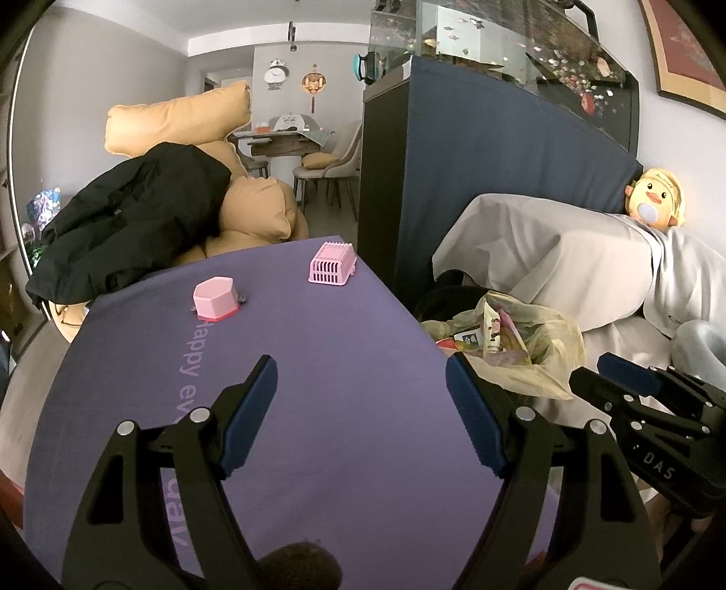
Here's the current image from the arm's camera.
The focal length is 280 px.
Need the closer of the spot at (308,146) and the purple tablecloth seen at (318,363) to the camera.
the purple tablecloth seen at (318,363)
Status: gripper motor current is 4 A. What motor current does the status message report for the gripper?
The status message reports a gripper motor current of 4 A.
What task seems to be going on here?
Handling small pink items on a table
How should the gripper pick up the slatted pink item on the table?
Grip it gently by its sides so the thin plastic slats don't bend or snap.
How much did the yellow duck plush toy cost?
I can't tell its price from the photo.
